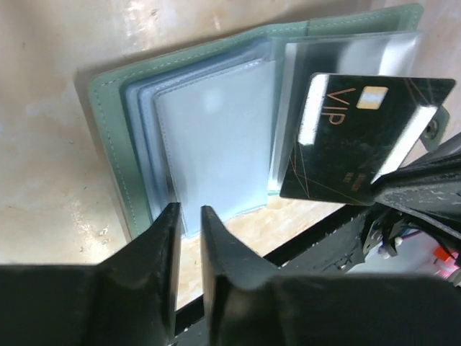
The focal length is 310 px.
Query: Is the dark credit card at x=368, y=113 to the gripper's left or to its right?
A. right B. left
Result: A
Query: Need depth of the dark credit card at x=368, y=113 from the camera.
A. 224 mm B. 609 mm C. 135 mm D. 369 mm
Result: C
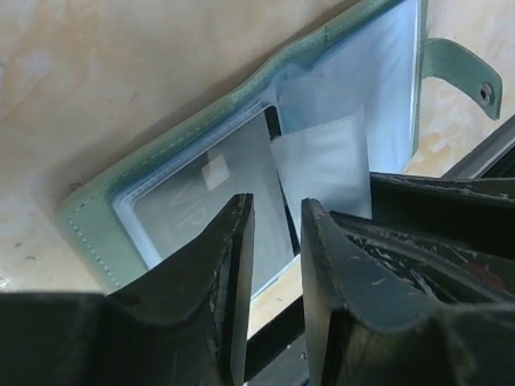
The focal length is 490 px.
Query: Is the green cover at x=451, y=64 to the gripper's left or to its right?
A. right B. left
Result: A
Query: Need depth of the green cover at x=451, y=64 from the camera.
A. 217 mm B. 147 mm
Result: A
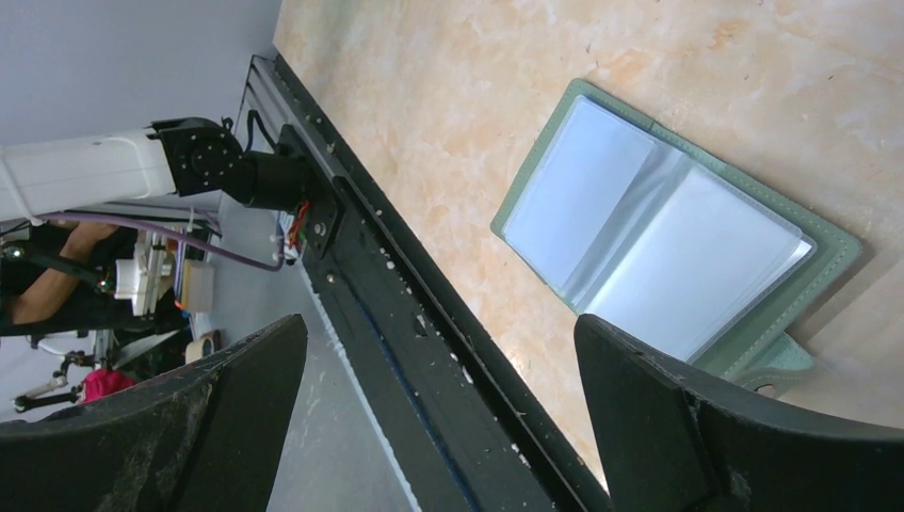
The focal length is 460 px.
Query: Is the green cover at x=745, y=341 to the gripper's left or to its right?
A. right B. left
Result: A
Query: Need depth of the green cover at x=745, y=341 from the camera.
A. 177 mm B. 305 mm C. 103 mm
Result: A
